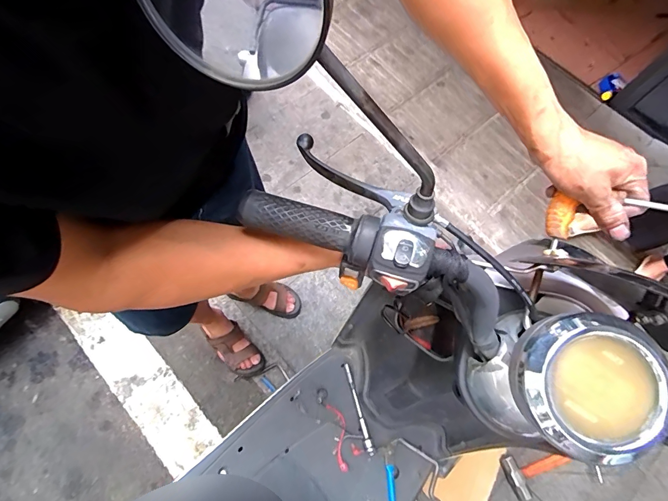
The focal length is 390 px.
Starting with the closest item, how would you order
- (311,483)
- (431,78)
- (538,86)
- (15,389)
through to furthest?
(538,86), (311,483), (15,389), (431,78)

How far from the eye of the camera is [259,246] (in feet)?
1.241

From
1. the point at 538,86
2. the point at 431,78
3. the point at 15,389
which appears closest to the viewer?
the point at 538,86

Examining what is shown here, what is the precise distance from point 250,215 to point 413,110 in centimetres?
152.1

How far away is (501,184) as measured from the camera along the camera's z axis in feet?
5.430

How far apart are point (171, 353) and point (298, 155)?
0.866 m

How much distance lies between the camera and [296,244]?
388 mm

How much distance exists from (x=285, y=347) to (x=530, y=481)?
84.7cm

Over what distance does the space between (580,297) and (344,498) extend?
2.223ft

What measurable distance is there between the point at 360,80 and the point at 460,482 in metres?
1.531

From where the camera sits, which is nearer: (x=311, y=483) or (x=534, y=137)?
(x=534, y=137)

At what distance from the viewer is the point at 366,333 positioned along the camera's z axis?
94.4cm

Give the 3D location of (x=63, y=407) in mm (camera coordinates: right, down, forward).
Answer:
(-773, 448, 1103)

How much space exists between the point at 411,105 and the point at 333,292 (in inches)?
36.26

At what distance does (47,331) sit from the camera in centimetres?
115.5

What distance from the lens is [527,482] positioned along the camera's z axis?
1.178m

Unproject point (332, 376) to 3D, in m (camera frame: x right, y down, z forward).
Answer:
(-0.005, 0.308, 0.951)

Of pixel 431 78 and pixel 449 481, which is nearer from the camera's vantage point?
pixel 449 481

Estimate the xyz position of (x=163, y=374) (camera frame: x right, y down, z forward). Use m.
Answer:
(-0.515, 0.373, 1.168)

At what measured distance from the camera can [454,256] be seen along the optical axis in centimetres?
34.1

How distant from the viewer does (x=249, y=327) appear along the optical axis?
1.262m

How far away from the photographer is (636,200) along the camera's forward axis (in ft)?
1.258

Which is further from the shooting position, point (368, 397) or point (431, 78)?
point (431, 78)
